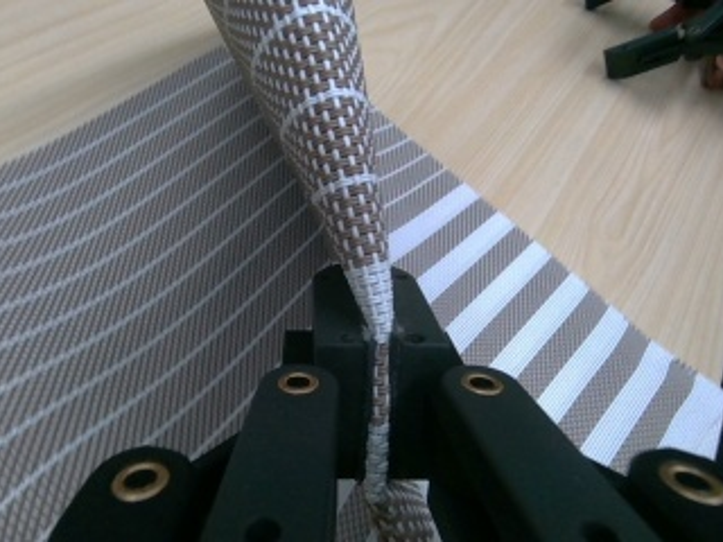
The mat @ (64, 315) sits 16.3 centimetres from the camera.
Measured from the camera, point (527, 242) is 25.2 centimetres away.
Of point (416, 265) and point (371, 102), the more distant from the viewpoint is point (371, 102).
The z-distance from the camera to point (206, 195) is 21.3 centimetres.
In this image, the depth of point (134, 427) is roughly 15.0 centimetres.
